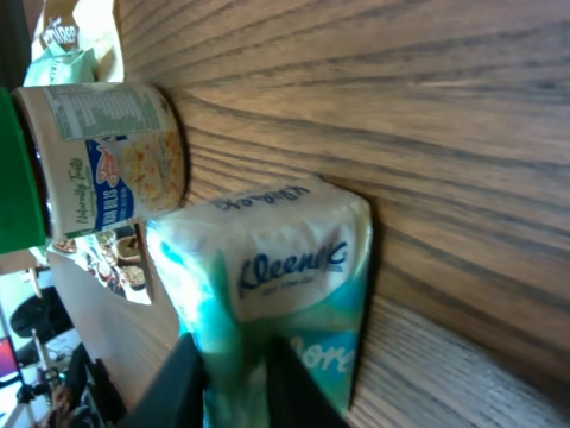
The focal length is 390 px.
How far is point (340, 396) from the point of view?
4.55 inches

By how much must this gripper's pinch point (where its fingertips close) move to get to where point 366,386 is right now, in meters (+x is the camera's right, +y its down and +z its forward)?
(0.033, 0.016, 0.022)

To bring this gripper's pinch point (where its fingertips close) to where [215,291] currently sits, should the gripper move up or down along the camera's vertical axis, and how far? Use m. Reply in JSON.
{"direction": "up", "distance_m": 0.019}

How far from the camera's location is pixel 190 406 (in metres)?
0.059

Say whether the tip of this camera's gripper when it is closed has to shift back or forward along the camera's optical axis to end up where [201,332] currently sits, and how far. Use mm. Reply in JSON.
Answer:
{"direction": "back", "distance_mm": 18}

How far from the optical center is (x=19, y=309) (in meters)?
3.024

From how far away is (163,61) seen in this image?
0.168m

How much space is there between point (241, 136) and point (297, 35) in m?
0.041

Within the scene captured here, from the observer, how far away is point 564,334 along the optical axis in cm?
7.4

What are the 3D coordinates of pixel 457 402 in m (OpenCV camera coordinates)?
(0.040, 0.044, 0.094)

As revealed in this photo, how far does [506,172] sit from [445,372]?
49mm

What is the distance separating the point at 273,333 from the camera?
0.087 metres

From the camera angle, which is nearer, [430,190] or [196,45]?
[430,190]

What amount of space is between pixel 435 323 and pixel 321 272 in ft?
0.098

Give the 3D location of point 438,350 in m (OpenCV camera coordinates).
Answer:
(0.036, 0.032, 0.094)

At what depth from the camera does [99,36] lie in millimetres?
206

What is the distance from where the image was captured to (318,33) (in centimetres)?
10.0

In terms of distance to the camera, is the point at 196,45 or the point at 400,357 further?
the point at 196,45

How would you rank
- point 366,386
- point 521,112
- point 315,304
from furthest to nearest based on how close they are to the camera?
point 366,386 > point 315,304 > point 521,112

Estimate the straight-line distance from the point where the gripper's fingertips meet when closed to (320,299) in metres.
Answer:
0.023

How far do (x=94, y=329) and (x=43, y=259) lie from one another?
41.9 centimetres

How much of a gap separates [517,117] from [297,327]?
61 mm

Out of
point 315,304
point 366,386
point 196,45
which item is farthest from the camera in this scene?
point 196,45

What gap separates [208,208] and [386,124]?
0.148 feet

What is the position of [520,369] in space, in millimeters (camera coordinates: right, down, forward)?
(47, 31, 81)

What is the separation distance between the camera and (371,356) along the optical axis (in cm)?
11.2
